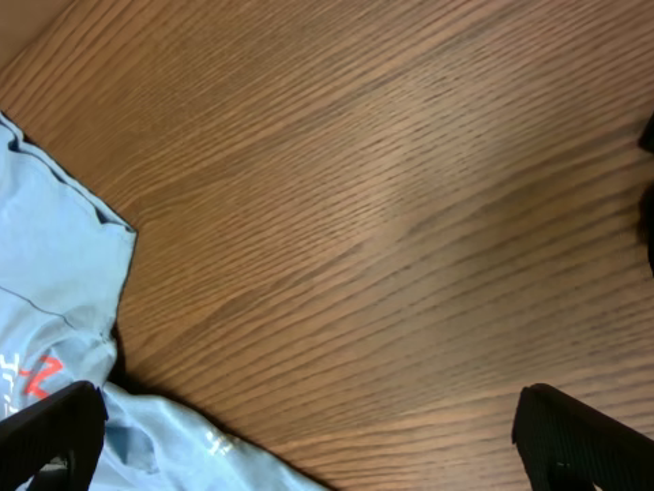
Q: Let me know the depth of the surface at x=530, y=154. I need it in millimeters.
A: ~250 mm
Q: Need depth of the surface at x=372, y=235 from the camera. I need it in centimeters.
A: ~28.7 cm
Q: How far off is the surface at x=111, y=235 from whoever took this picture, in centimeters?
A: ~35.2 cm
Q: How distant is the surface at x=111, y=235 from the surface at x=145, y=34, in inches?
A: ~6.1 in
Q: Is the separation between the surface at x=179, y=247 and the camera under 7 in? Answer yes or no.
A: no
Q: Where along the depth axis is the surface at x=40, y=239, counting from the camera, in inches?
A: ~14.9 in
